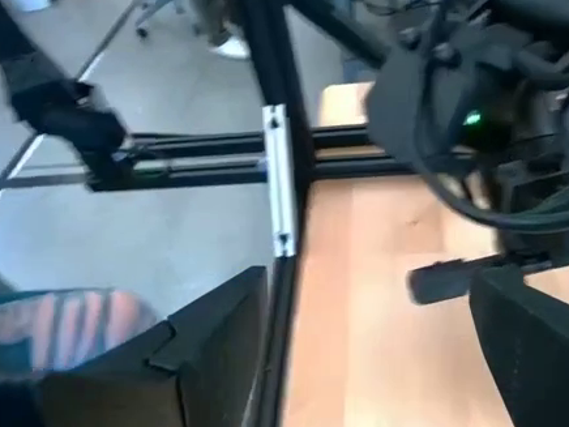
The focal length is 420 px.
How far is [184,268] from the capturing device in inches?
59.16

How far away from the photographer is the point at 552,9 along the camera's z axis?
0.212 m

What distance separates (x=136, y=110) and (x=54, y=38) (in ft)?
4.591

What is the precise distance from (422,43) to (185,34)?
2.971 meters

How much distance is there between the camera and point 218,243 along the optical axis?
60.35 inches

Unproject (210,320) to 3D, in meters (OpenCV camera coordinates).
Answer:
(-0.013, 0.019, 0.076)

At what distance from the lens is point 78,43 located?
121.32 inches

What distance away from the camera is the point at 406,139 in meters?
0.215

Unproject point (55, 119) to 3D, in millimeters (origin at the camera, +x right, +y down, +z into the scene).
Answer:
(-249, -103, 495)

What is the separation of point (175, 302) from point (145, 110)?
1.315m

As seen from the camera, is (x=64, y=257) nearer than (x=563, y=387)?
No

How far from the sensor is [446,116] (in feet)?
0.663

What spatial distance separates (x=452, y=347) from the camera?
0.339 m

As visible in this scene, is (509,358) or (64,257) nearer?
(509,358)

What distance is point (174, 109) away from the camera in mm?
2308

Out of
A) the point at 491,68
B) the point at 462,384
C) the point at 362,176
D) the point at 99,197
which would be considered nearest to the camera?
the point at 491,68

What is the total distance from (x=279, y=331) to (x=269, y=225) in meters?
1.146

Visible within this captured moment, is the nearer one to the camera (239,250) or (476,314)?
(476,314)

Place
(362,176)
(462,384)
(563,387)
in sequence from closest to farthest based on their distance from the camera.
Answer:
(563,387)
(462,384)
(362,176)

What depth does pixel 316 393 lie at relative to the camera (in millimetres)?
345

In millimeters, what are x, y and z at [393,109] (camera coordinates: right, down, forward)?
(58, -56, 223)

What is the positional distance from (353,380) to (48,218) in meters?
1.824
